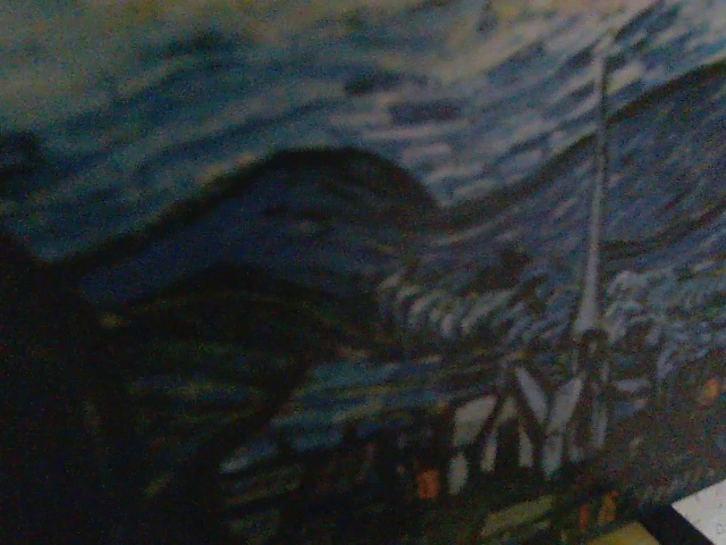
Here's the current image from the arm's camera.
point 503,520 depth:
5.8 centimetres.
